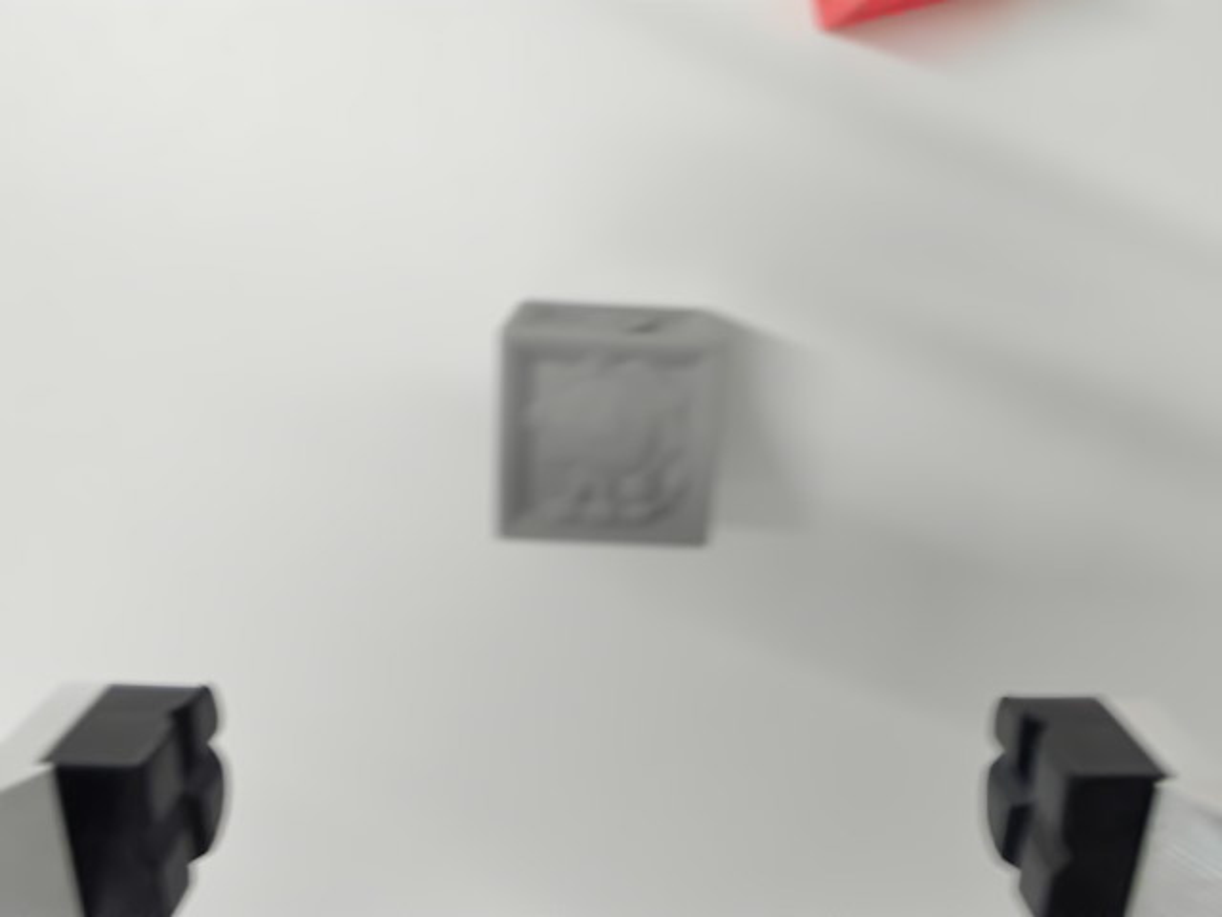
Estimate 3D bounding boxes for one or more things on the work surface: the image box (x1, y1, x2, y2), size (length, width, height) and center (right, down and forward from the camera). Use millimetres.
- gray cube block: [500, 302, 729, 544], [53, 53, 51], [1, -12, 257] mm

